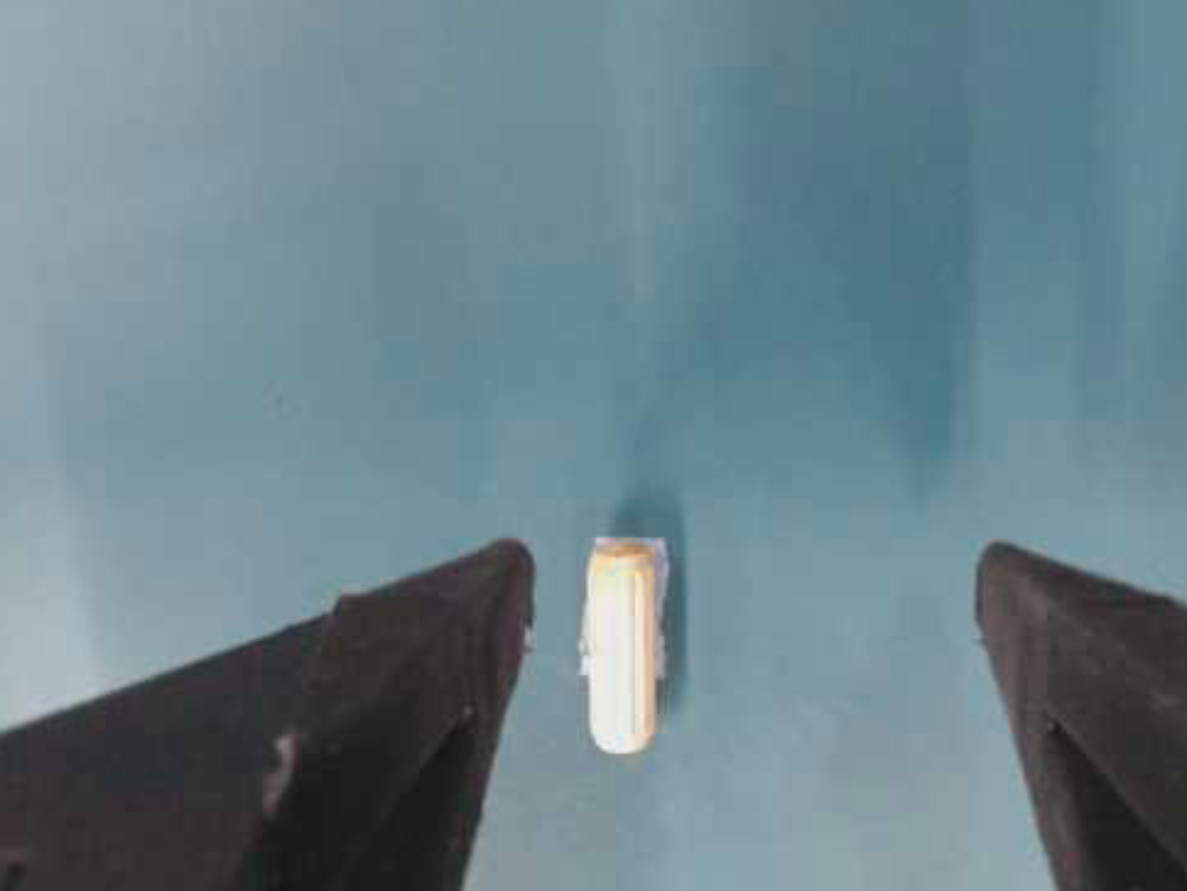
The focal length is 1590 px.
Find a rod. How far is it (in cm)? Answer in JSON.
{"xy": [624, 641], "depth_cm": 17.2}
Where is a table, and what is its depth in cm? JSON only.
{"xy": [930, 204], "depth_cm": 16.7}
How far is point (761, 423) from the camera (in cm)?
17.2
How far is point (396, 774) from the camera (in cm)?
11.7
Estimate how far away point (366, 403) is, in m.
0.171
